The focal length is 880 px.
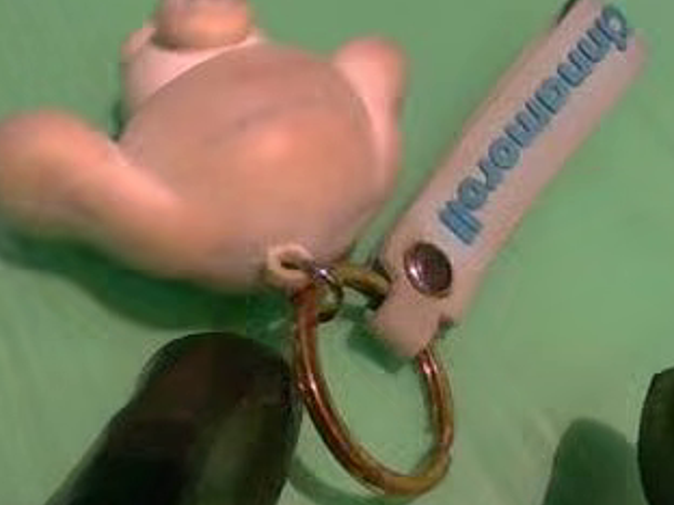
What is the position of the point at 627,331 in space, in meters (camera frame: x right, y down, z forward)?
(0.043, 0.012, 0.129)

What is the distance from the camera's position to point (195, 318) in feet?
0.386

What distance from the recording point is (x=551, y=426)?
11.9cm

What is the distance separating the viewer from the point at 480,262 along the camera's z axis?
11.8 cm

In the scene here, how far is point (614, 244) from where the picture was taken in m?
0.135

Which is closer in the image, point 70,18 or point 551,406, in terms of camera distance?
point 551,406

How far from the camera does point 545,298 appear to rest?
12.8 cm

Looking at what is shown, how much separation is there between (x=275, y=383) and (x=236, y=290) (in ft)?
0.049

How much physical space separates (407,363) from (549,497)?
0.085 feet

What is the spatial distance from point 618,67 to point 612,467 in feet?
0.202

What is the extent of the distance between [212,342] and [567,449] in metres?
0.051

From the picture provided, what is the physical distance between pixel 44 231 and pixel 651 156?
0.095 metres

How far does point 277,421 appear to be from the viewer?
0.099 m

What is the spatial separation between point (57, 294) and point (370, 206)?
0.140 feet

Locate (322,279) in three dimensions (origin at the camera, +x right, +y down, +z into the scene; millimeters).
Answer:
(-2, 3, 108)

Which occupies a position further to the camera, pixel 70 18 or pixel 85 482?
pixel 70 18

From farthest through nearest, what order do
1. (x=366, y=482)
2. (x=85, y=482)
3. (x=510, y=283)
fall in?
(x=510, y=283) → (x=366, y=482) → (x=85, y=482)

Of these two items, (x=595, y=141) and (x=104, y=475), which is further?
(x=595, y=141)

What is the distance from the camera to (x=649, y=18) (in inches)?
6.27

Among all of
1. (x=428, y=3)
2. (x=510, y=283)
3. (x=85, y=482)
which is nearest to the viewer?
(x=85, y=482)

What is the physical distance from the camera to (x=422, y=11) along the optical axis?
152 mm

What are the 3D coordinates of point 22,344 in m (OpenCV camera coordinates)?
(-0.040, 0.012, 0.114)

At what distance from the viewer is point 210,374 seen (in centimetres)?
9.4
